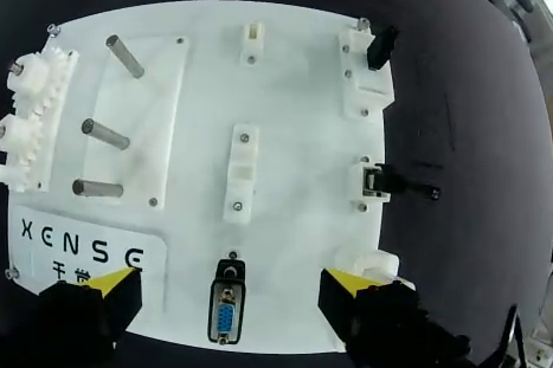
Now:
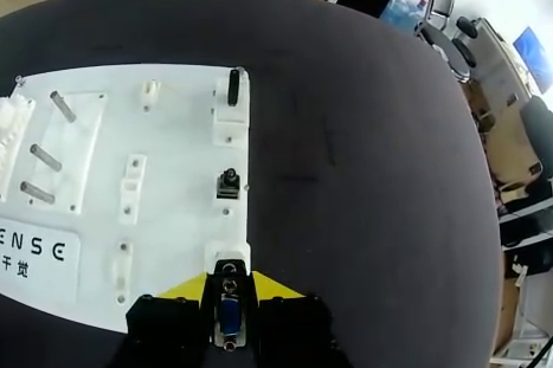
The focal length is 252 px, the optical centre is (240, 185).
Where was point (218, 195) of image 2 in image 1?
[365, 191]
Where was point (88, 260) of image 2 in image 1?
[179, 271]
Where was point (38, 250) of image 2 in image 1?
[103, 256]
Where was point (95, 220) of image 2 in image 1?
[188, 218]
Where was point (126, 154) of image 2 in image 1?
[228, 124]
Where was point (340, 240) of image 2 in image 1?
[454, 237]
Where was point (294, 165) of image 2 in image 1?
[423, 148]
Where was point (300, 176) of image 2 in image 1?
[428, 163]
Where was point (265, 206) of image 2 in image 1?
[397, 197]
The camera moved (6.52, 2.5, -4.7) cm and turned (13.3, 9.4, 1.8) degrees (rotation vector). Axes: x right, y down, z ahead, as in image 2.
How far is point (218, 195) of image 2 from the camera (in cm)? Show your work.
In image 1: (365, 191)
Lens distortion: too large to triangulate
Estimated depth: about 18.2 cm
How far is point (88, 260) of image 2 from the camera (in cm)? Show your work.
In image 1: (179, 271)
Lens distortion: too large to triangulate
Estimated depth: about 16.9 cm
